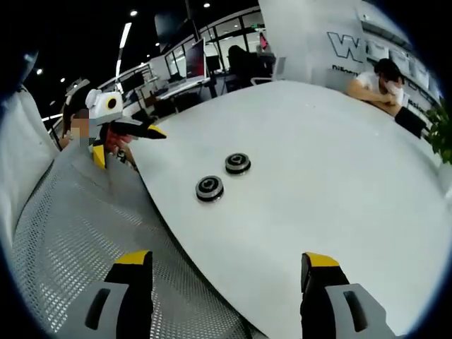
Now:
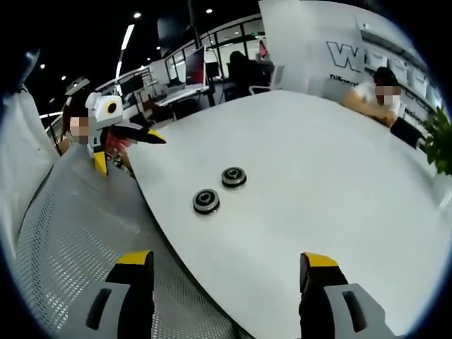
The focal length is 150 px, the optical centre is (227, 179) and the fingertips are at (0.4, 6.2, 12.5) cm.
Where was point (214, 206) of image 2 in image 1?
[218, 193]
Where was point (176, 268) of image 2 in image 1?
[180, 259]
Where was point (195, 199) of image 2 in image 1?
[198, 186]
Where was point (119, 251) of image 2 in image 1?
[120, 243]
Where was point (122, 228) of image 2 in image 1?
[123, 219]
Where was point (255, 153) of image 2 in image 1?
[258, 140]
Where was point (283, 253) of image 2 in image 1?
[288, 242]
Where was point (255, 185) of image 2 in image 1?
[259, 171]
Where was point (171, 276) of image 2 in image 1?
[175, 267]
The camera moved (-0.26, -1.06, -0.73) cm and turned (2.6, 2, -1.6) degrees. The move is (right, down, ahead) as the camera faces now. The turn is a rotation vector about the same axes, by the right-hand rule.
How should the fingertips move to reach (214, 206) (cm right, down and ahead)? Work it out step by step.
Same point in image 1: (218, 193)
Lens distortion: small
Corrected for the turn = (218, 193) rotated by (-2.6, -2, 1.6) degrees = (212, 200)
Parallax in y = 200 - 206 = -6 px, too small to triangulate
Estimated depth ~ 22.2 cm
Right of the camera = (x - centre x) * depth / focal length = (214 - 227) * 22.2 / 150 = -1.9 cm
Down from the camera = (y - centre y) * depth / focal length = (206 - 179) * 22.2 / 150 = 4.0 cm
Offset = (right, down, depth) - fingertips = (-1.9, 4.0, 22.2) - (0.4, 6.2, 12.5) = (-2.3, -2.2, 9.7) cm
If I closed now, would that point be between the fingertips? no
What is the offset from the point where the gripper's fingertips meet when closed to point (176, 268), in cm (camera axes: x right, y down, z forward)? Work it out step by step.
Same point in image 1: (180, 259)
Lens distortion: too large to triangulate
Estimated depth ~ 17.1 cm
Right of the camera ~ -7.0 cm
Down from the camera ~ 12.2 cm
Offset = (right, down, depth) - fingertips = (-7.0, 12.2, 17.1) - (0.4, 6.2, 12.5) = (-7.4, 6.0, 4.6) cm
If I closed now, would that point be between the fingertips? no
